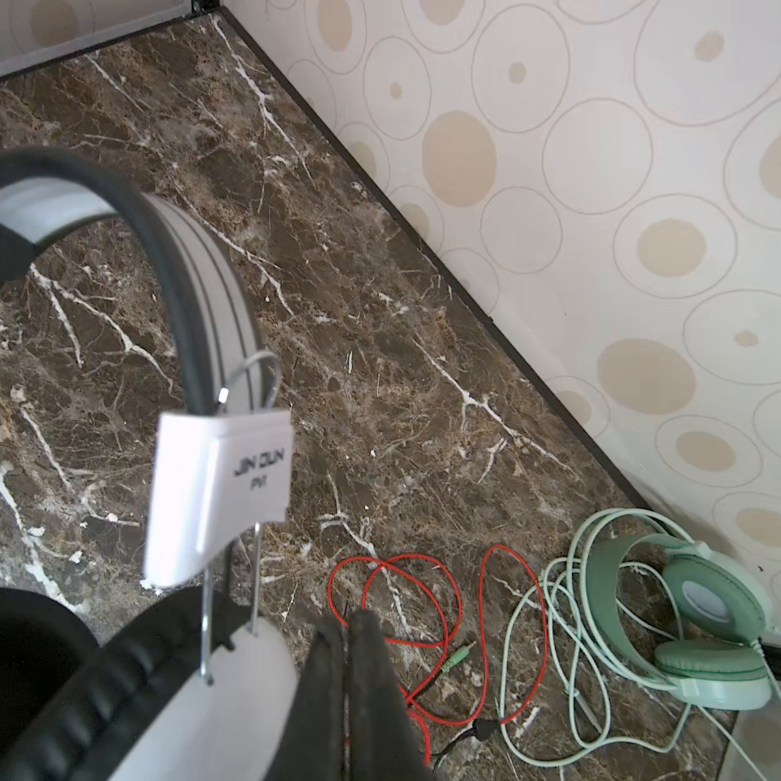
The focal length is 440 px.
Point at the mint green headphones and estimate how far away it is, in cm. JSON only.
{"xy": [714, 671], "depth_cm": 45.4}
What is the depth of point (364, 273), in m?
0.563
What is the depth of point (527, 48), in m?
0.422
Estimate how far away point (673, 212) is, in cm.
41.5
